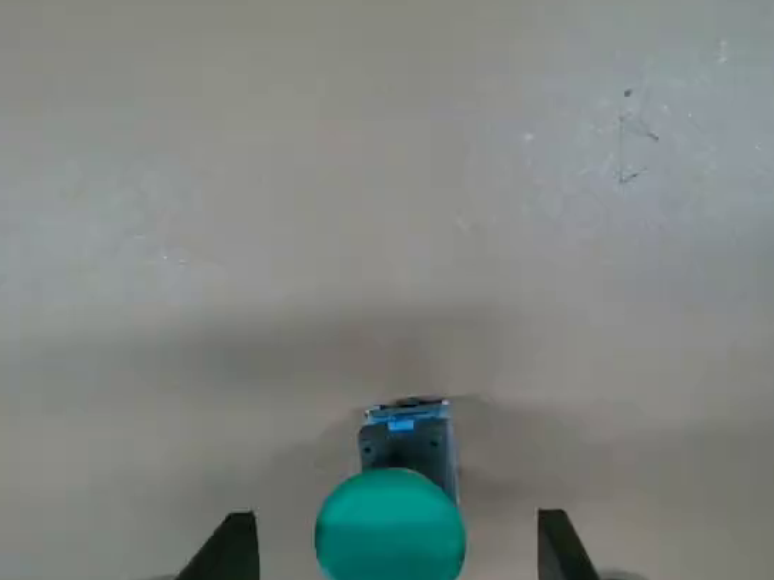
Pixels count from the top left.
What's the range from the camera to the green button near (391, 537)? Give it in inches. A rough figure will do. Reply in plain English. -> I'd say 5 inches.
